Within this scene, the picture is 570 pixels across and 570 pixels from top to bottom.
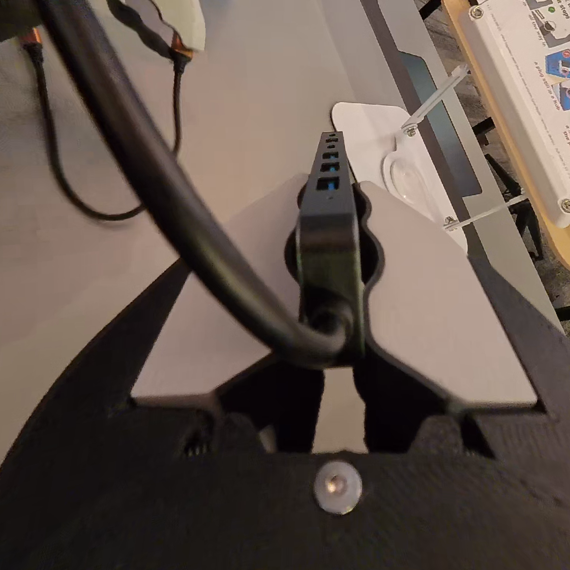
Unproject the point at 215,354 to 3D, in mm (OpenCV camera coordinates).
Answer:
(-12, 11, 75)

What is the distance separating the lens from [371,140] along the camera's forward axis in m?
0.452

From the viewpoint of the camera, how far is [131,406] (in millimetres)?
70

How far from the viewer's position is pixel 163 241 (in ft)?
0.968

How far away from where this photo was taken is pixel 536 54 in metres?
0.302

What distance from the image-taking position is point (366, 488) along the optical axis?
0.054 metres

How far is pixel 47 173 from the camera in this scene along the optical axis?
26.5 centimetres

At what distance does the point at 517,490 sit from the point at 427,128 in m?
0.582

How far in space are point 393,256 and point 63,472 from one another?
6.9 centimetres

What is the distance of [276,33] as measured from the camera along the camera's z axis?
41.2cm

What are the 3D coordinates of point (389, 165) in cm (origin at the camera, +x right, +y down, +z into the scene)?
(12.9, -14.7, 45.3)

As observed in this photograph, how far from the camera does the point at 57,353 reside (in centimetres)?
25.1

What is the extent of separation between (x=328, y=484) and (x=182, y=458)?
20mm

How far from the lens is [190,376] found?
0.237 feet

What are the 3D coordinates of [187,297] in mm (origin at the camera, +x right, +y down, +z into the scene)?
(-19, 1, 85)
